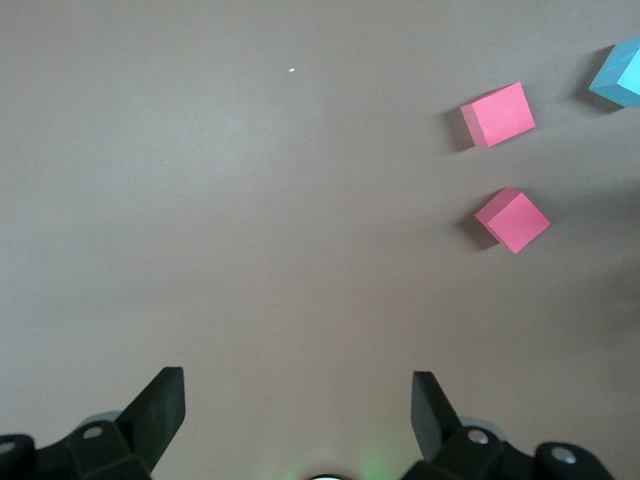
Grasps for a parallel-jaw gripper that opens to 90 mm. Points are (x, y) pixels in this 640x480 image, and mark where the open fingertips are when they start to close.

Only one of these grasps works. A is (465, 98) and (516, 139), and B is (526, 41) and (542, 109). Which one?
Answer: A

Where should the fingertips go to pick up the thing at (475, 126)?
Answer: [[485, 151], [509, 81]]

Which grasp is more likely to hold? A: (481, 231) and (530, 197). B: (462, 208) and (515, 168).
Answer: A

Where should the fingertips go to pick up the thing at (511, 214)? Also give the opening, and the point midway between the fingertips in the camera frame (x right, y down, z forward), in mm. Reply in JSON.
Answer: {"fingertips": [[483, 238], [538, 200]], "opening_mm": 88, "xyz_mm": [262, -34, 539]}

